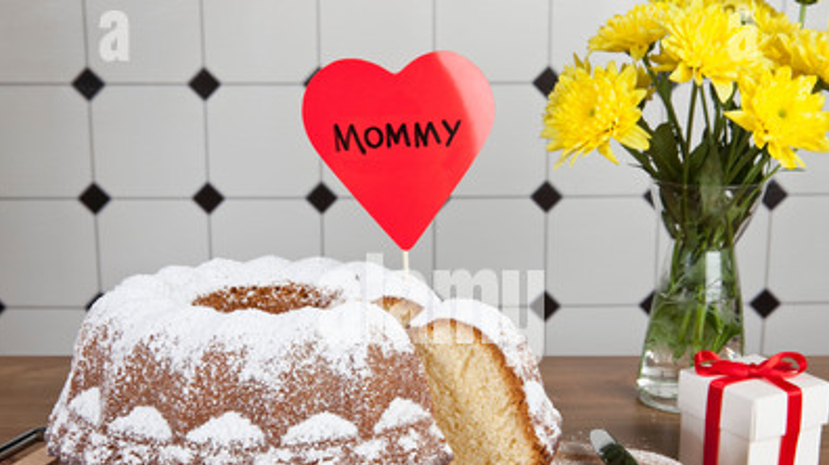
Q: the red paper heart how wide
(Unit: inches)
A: Roughly 3.7 inches.
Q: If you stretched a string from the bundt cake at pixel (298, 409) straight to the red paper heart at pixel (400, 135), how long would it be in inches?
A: Roughly 6.7 inches.
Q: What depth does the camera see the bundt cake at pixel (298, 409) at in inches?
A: Roughly 25.2 inches.
